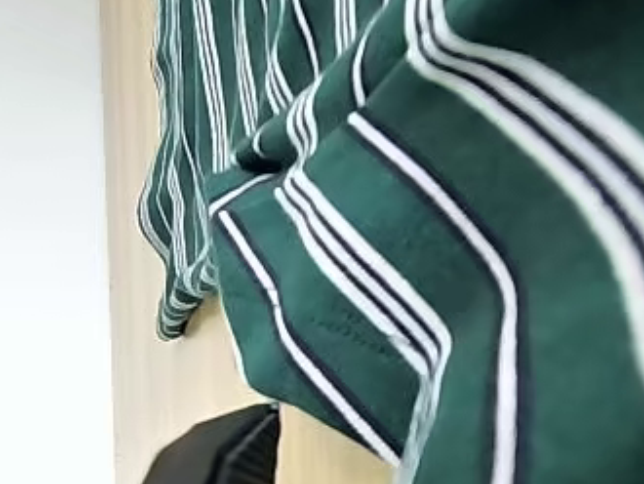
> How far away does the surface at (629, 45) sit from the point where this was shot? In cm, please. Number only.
6.5
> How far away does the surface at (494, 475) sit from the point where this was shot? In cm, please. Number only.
5.8
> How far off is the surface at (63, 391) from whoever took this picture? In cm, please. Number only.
64.1
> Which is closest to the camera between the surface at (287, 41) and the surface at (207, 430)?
surface at (207, 430)
